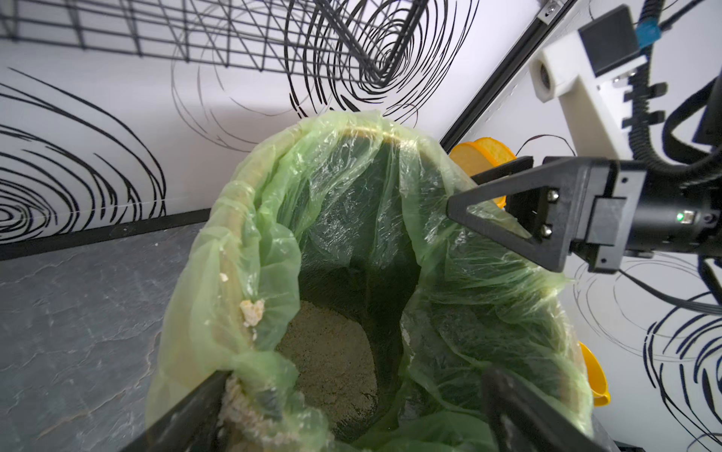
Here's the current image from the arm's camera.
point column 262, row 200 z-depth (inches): 6
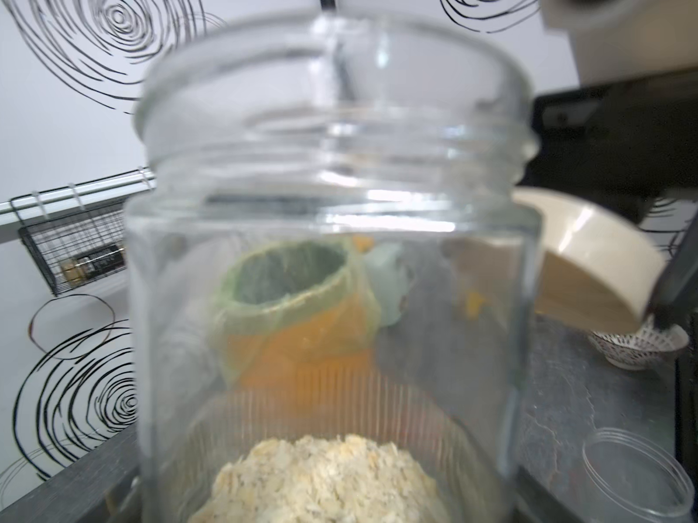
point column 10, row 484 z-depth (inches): 18
